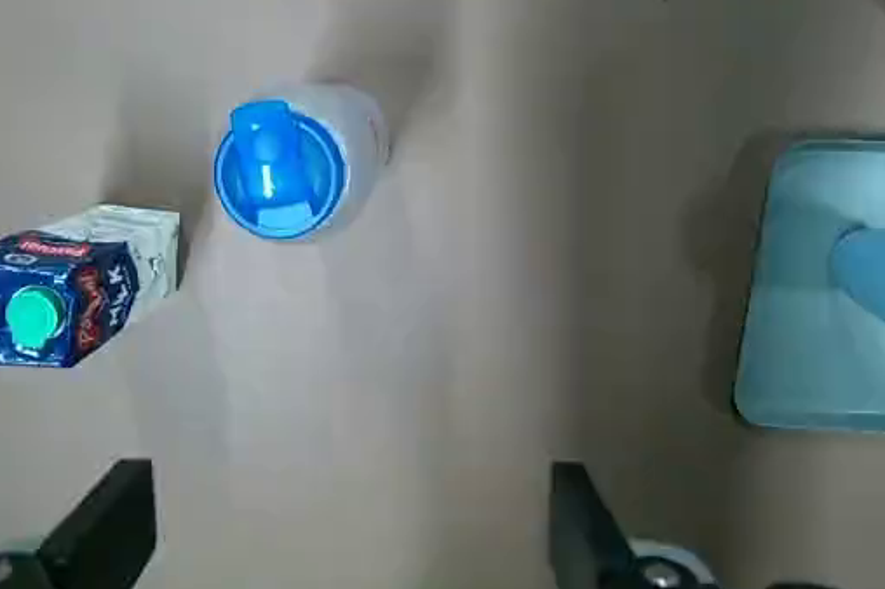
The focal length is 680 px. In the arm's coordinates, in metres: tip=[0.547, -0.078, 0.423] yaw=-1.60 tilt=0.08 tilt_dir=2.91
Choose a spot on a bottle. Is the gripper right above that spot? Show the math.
Bottle: pixel (302, 155)
Spot straight below the gripper: (398, 210)
Error right in the picture ≈ -0.040 m
Error up in the picture ≈ 0.061 m
Picture right, in the arm's axes = (cos(yaw), sin(yaw)) = (cos(-1.60), sin(-1.60)) = (-0.029, -1.000)
Picture up, in the arm's axes = (-sin(yaw), cos(yaw)) = (1.000, -0.029)
Move = error right * picture right + error up * picture up = -0.040 * (-0.029, -1.000) + 0.061 * (1.000, -0.029) = (0.062, 0.038) m
Goal = tip + move = (0.547, -0.078) + (0.062, 0.038) = (0.609, -0.040) m
Length of the move = sqrt(0.062^2 + 0.038^2) = 0.073 m
Lined up (within 0.02 m)? 0.073 >= 0.02, so no
